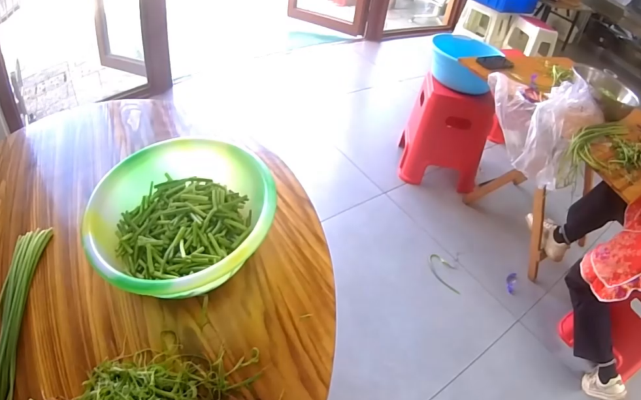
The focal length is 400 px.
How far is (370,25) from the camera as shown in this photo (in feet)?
9.320

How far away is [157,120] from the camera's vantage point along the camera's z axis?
82.9cm

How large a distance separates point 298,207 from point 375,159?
1.424 m

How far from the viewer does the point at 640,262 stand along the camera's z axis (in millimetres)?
848

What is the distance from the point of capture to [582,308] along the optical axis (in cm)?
108.1

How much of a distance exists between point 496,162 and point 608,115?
821 millimetres

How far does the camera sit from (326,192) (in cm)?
179.4

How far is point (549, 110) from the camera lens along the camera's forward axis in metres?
1.048

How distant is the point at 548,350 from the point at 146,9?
246.5 cm

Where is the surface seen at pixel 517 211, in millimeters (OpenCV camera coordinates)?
(913, 41, 1707)

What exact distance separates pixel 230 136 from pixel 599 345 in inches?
83.42

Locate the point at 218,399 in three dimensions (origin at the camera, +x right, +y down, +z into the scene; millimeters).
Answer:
(-135, 234, 435)

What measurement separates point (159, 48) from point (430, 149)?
1457mm

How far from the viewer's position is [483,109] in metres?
1.582

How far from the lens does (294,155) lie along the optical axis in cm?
212.0

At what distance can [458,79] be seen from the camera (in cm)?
149.2

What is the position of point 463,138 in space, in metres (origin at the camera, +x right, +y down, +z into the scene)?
(0.610, -0.277, 1.647)
